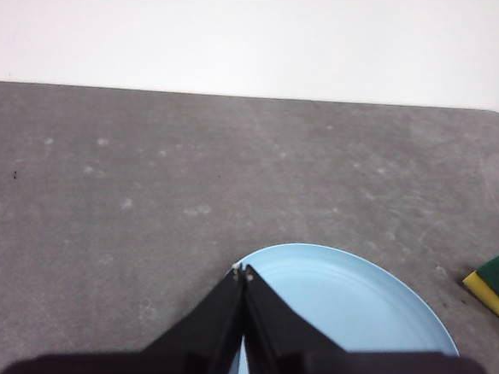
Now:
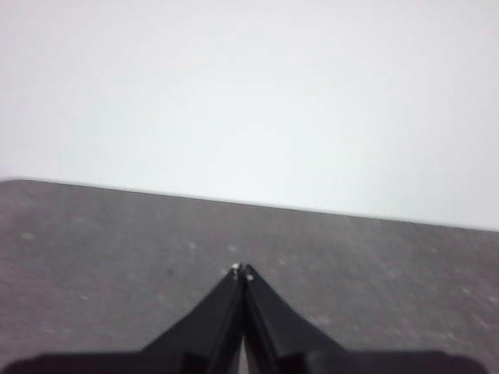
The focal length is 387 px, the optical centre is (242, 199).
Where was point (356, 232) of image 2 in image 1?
[252, 114]
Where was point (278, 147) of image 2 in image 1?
[154, 14]
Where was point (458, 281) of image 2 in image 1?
[349, 156]
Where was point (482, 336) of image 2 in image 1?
[366, 208]
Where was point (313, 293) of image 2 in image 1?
[196, 182]
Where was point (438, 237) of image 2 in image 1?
[336, 114]
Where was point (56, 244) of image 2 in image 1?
out of view
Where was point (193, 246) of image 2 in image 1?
[51, 142]
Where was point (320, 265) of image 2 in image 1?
[208, 152]
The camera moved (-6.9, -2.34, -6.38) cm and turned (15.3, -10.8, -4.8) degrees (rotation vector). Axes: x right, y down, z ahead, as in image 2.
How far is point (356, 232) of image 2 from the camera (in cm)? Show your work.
Match in image 1: (252, 114)
Lens distortion: small
With the camera's turn undone = (252, 114) rotated by (-15.3, 10.8, 4.8) degrees = (328, 222)
Parallax in x = 328 - 356 = -28 px
Pixels from centre = 328 - 242 = 86 px
Depth = (focal length × move right - pixels from centre × move ahead) / parallax = (387 × (-6.9) - 86 × (-6.38)) / (-28) = (-2670.3 - (-548.68)) / (-28) = -2121.62 / (-28) = 75.8 cm
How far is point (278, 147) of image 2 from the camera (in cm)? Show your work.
Match in image 1: (154, 14)
Lens distortion: small
With the camera's turn undone = (154, 14) rotated by (-15.3, 10.8, 4.8) degrees = (243, 129)
Parallax in x = 243 - 278 = -35 px
Pixels from centre = 243 - 242 = 1 px
Depth = (focal length × move right - pixels from centre × move ahead) / parallax = (387 × (-6.9) - 1 × (-6.38)) / (-35) = (-2670.3 - (-6.38)) / (-35) = -2663.92 / (-35) = 76.1 cm
